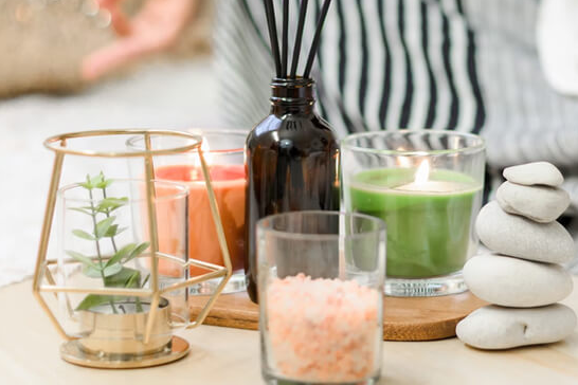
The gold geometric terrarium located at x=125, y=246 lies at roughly 86.7 cm from the camera.
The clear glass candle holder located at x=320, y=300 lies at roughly 82.1 cm from the camera.
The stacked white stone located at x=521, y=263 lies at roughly 90.7 cm from the camera.
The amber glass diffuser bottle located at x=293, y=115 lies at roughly 92.1 cm from the camera.
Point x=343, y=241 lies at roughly 83.3 cm from the camera.
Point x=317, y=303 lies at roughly 82.0 cm from the camera.
